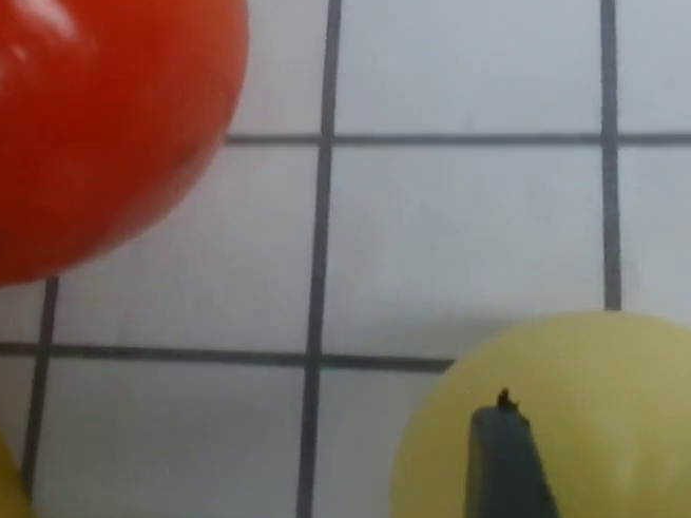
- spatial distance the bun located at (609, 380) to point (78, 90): 77 mm
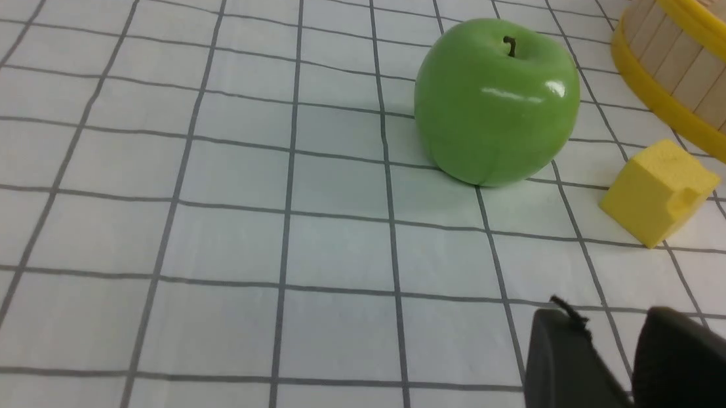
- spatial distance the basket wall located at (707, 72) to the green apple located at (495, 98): 177 mm
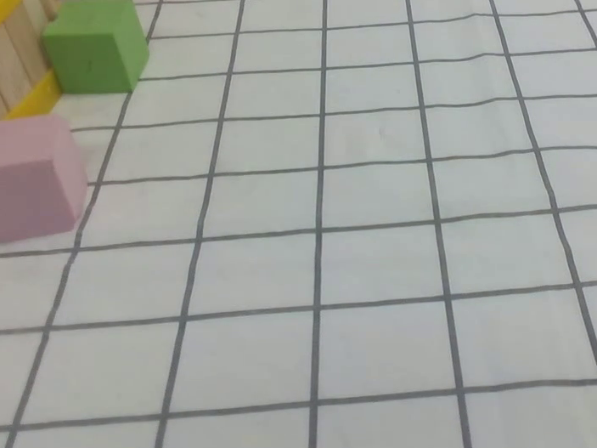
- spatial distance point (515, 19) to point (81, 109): 231 mm
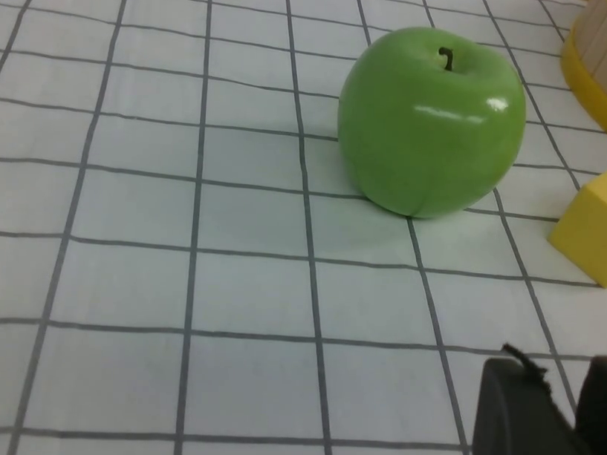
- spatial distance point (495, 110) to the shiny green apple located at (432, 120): 25 mm
